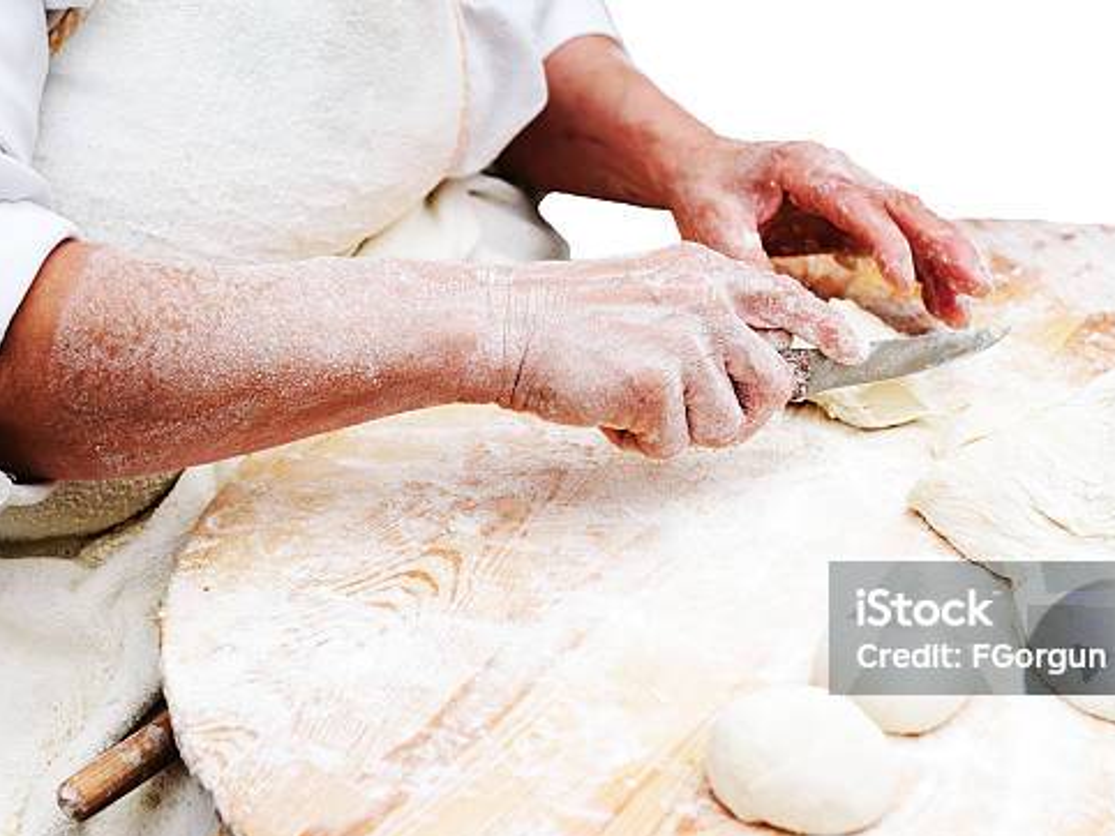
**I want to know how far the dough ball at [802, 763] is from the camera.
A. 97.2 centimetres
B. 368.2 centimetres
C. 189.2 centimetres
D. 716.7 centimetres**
A

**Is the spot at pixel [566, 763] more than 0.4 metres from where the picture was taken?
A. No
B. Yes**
B

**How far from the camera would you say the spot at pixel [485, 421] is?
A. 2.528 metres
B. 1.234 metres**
B

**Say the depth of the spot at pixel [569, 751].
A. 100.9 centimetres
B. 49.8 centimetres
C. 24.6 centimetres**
A

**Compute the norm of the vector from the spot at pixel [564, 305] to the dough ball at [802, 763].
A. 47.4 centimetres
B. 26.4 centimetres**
B

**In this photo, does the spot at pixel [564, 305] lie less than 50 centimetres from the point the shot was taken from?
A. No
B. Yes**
A

